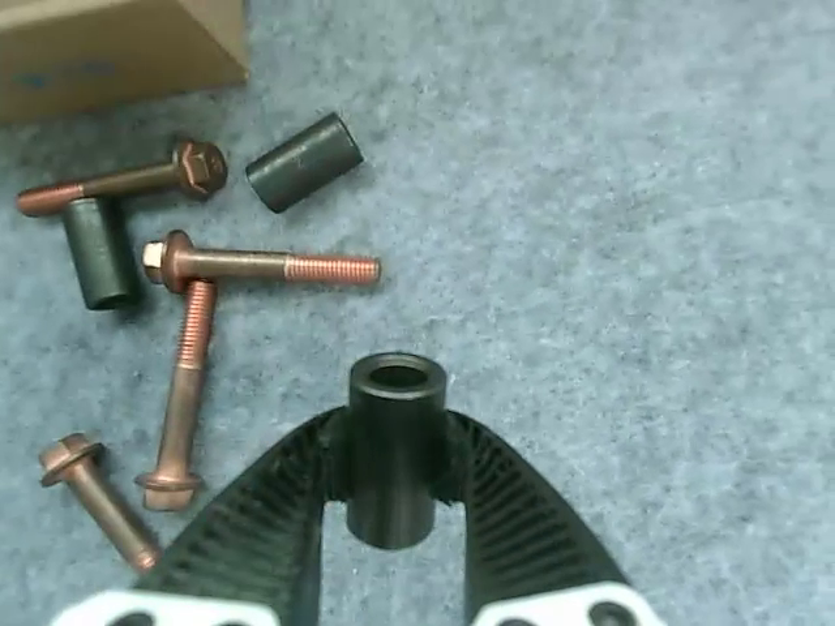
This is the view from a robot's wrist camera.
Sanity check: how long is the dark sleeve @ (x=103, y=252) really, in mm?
Approx. 37 mm.
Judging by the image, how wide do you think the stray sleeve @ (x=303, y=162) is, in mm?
Approx. 17 mm.
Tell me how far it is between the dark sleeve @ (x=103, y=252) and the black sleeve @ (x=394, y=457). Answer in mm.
Approx. 138 mm.
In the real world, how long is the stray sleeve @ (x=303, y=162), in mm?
Approx. 34 mm.
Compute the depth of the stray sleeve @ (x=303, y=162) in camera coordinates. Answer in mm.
Approx. 183 mm.
